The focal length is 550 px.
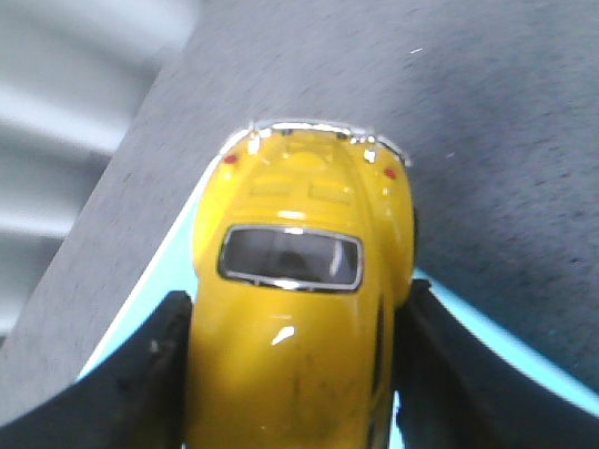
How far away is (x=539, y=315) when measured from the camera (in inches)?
12.14

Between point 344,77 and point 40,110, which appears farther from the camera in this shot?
point 40,110

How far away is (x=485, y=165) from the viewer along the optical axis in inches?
13.07

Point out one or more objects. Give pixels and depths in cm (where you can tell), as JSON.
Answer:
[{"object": "blue box", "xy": [534, 368]}, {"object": "yellow beetle", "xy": [294, 324], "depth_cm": 9.2}]

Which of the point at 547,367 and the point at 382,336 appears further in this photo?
the point at 547,367

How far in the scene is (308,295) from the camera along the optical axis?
93 millimetres

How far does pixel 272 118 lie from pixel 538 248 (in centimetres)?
20.3

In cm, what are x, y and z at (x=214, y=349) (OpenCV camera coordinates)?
(-1.5, 2.1, 9.5)

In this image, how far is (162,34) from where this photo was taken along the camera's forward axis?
46.6 centimetres

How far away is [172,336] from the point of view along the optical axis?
9.1cm

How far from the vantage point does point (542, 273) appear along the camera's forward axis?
1.017 ft

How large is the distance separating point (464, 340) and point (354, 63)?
0.316 metres

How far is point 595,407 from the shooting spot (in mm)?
281

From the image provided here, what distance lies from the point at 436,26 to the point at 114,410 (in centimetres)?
34.7

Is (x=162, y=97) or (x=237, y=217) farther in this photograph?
(x=162, y=97)

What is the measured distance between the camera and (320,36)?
395 mm

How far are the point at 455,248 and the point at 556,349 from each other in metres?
0.075

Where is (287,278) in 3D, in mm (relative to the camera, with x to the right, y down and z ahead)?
(-2, 9, 95)
